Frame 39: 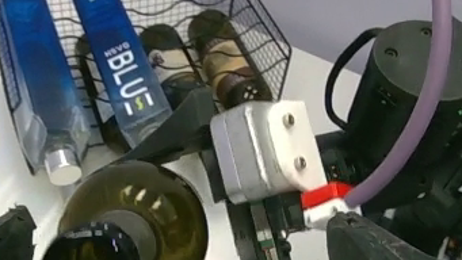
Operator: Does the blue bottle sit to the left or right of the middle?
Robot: left
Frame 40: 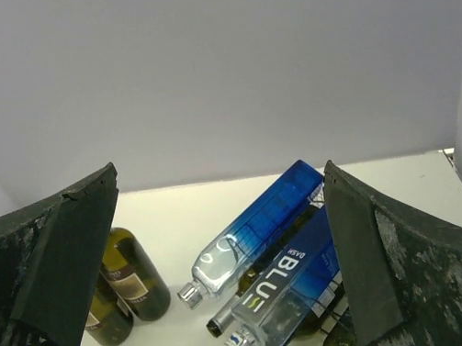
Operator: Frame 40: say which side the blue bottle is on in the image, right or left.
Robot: right
